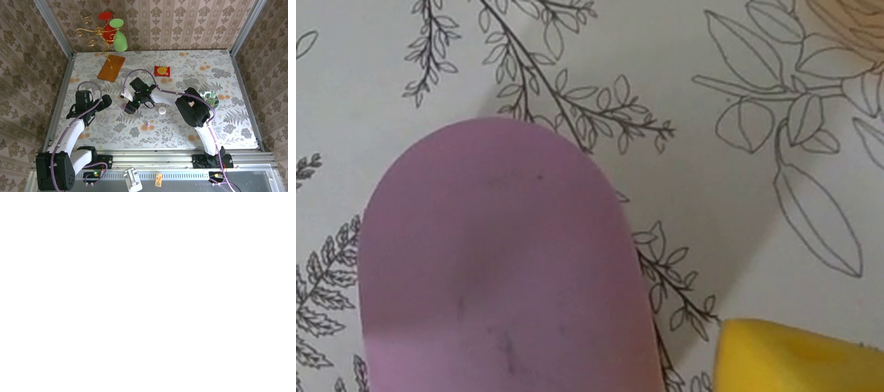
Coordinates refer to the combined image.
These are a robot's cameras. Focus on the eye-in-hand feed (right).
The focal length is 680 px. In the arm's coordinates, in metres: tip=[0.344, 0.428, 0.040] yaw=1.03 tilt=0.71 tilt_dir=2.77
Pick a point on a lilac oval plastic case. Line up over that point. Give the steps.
Lilac oval plastic case: pixel (505, 326)
Where the gripper would land: (500, 356)
Error right in the picture ≈ 0.002 m
Error up in the picture ≈ 0.003 m
Picture right, in the arm's axes = (cos(yaw), sin(yaw)) = (cos(1.03), sin(1.03)) = (0.515, 0.857)
Picture up, in the arm's axes = (-sin(yaw), cos(yaw)) = (-0.857, 0.515)
Move = error right * picture right + error up * picture up = 0.002 * (0.515, 0.857) + 0.003 * (-0.857, 0.515) = (-0.002, 0.003) m
Target = tip + move = (0.344, 0.428) + (-0.002, 0.003) = (0.342, 0.431) m
Length of the move = sqrt((-0.002)^2 + 0.003^2) = 0.004 m
Lined up to begin with (within 0.02 m)? 0.004 < 0.02, so yes
